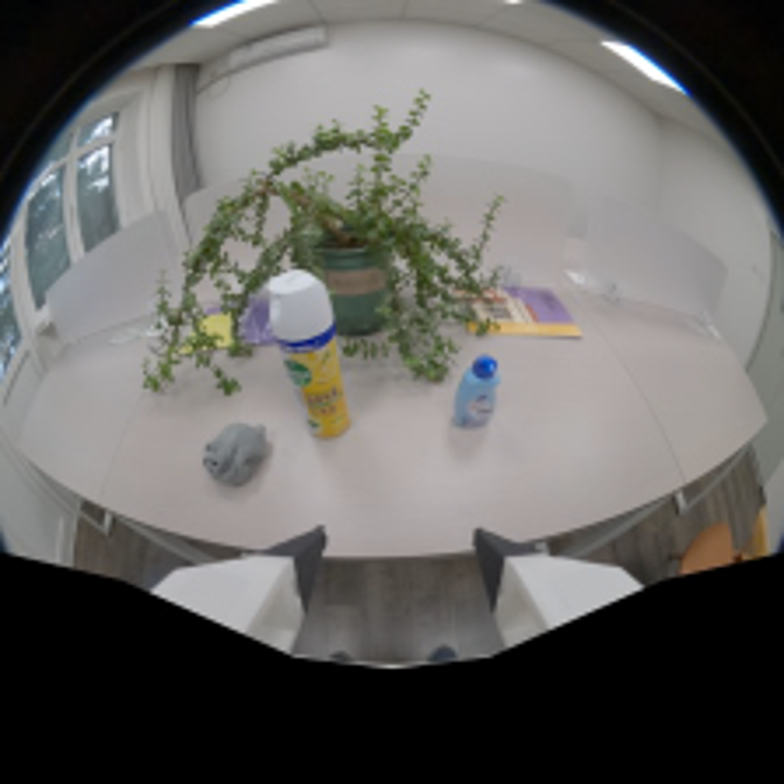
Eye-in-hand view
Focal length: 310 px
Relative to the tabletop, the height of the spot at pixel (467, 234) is 13.4 cm.
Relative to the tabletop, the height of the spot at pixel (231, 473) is 3.1 cm.
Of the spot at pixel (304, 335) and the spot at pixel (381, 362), the spot at pixel (381, 362) is lower.
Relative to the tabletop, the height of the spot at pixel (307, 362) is 13.5 cm.
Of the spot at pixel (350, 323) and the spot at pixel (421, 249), the spot at pixel (421, 249) is higher.
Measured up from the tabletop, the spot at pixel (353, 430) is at 0.0 cm.
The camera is 33.2 cm above the tabletop.
